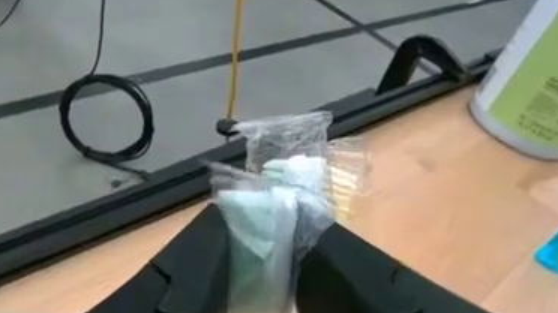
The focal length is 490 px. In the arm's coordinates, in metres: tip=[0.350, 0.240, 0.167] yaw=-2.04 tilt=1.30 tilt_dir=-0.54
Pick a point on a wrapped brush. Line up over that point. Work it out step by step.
Wrapped brush: pixel (270, 213)
Where the gripper would land: (255, 219)
Error right in the image: about -0.001 m
Error up in the image: about -0.009 m
Image right, in the arm's axes = (cos(yaw), sin(yaw)) = (cos(-2.04), sin(-2.04)) = (-0.452, -0.892)
Image up, in the arm's axes = (-sin(yaw), cos(yaw)) = (0.892, -0.452)
Move = error right * image right + error up * image up = -0.001 * (-0.452, -0.892) + (-0.009) * (0.892, -0.452) = (-0.008, 0.005) m
Goal = tip + move = (0.350, 0.240) + (-0.008, 0.005) = (0.342, 0.245) m
Length of the move = sqrt((-0.008)^2 + 0.005^2) = 0.009 m
Already lined up (within 0.02 m)? 0.009 < 0.02, so yes
